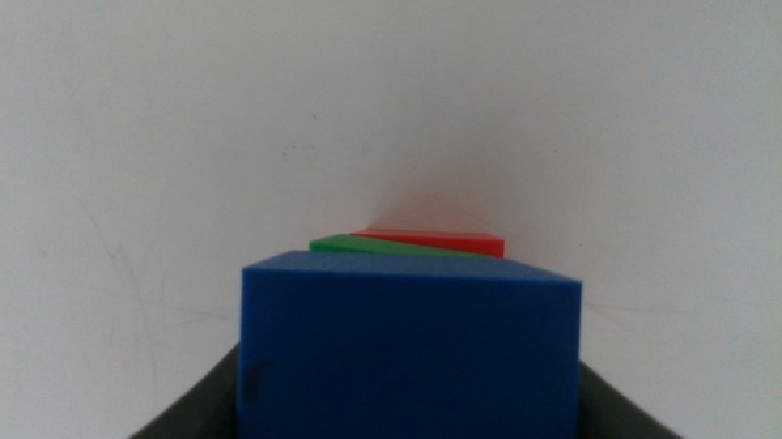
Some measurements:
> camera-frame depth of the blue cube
9.5 cm
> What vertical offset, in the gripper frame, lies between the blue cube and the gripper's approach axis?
Up: 2.0 cm
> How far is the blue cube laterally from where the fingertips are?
Right: 0.2 cm
